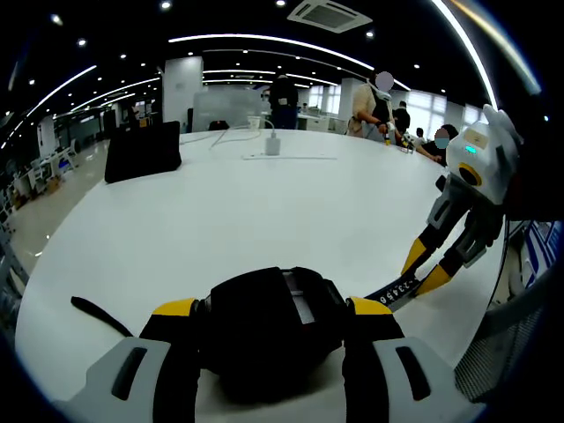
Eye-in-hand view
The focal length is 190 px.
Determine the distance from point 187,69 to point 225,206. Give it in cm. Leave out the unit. 559.4
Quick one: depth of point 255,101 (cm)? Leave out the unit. 108.0
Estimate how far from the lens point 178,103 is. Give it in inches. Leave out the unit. 154.4
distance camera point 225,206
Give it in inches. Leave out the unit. 11.7
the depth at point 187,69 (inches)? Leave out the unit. 136.7
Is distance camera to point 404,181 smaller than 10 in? no
